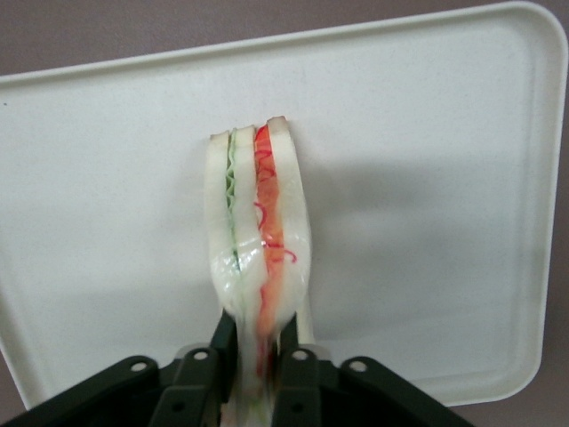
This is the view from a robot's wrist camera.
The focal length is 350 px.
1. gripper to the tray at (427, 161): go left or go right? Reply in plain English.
Relative to the gripper, the tray at (427, 161) is on the right.
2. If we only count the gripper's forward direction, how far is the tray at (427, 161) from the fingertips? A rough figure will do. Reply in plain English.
Measured along the approach axis, the fingertips are short of the tray at (427, 161) by 3in.
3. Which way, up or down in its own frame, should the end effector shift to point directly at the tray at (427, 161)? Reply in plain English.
To aim directly at the tray at (427, 161), the end effector must shift, in its own frame, up.
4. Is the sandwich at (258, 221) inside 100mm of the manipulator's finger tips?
Yes
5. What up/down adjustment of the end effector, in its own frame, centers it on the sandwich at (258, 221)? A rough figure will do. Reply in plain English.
The TCP, moving up or down in the gripper frame to center on the sandwich at (258, 221), needs to go 2in up.
